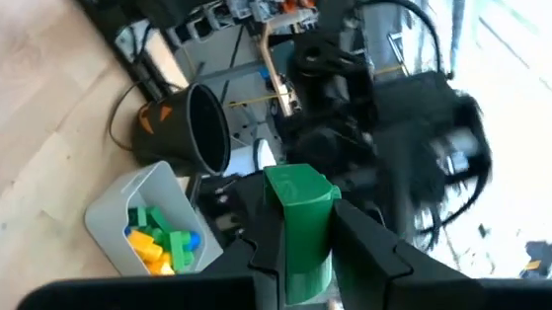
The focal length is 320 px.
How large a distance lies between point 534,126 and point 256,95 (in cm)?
317.9

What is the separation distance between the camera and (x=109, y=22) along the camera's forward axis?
54.4 centimetres

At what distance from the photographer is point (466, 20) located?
4.148 meters

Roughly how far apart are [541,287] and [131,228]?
553 millimetres

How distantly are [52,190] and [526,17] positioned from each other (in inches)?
180.44

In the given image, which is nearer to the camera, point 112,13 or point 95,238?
point 95,238

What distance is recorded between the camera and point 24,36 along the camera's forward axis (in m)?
0.421

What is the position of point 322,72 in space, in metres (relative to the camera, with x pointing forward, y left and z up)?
(0.293, -0.043, 0.076)

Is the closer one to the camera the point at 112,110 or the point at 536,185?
the point at 112,110

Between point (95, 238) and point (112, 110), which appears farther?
point (112, 110)

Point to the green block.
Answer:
(301, 213)

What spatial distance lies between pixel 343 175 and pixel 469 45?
5144 millimetres

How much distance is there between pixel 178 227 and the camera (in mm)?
601

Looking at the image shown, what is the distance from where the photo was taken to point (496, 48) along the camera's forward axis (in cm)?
392.9

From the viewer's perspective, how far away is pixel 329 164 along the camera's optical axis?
0.692 ft

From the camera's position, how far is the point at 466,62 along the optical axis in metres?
4.458

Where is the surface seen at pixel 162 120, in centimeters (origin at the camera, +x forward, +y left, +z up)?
(53.8, 19.1, 5.7)

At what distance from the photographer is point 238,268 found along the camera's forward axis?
61mm
